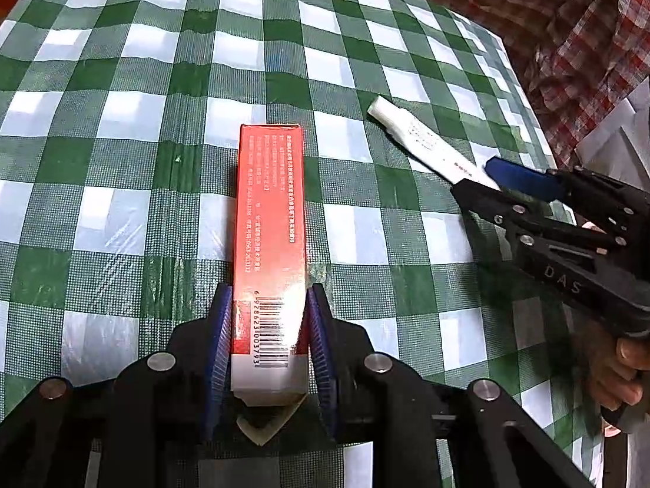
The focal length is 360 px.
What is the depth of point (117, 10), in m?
0.205
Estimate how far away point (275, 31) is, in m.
0.227
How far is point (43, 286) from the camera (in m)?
0.128
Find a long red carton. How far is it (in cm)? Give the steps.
Location: (269, 288)
Opposite edges: (234, 265), (305, 265)
Apparent size = 305 - 234 = 71 px
True size ~ 2.5 cm
Depth = focal length * true size / apparent size = 360 * 2.5 / 71 = 12.7 cm
